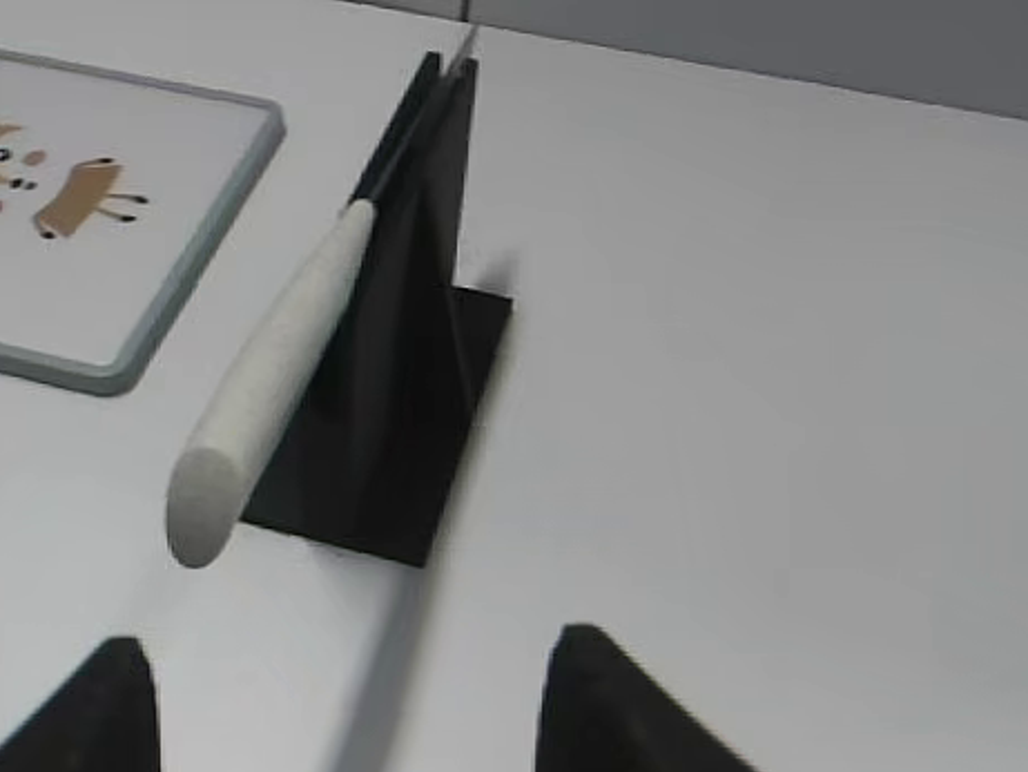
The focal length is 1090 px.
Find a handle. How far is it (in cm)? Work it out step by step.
Position in the image: (230, 449)
Endpoints: (235, 361), (300, 395)
Size in pixels = sqrt((300 - 235)^2 + (395 - 361)^2) = 73 px
Actual size: about 1.9 cm
Distance from the camera = focal length * actual size / size in pixels = 1090 * 1.9 / 73 = 28.4 cm
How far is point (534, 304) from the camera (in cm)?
51.2
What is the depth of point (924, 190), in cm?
56.3
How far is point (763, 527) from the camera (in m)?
0.432
